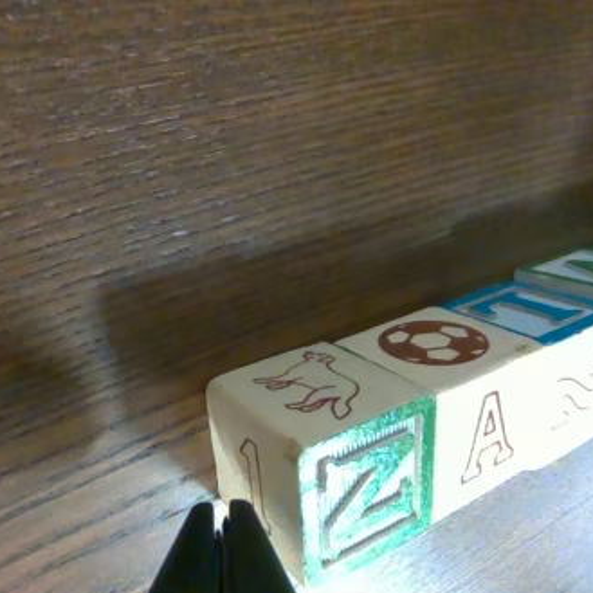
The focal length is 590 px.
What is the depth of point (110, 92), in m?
0.09
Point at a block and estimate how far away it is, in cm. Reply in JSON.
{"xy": [319, 420], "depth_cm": 9.7}
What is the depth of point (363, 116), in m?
0.12
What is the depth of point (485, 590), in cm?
19.1
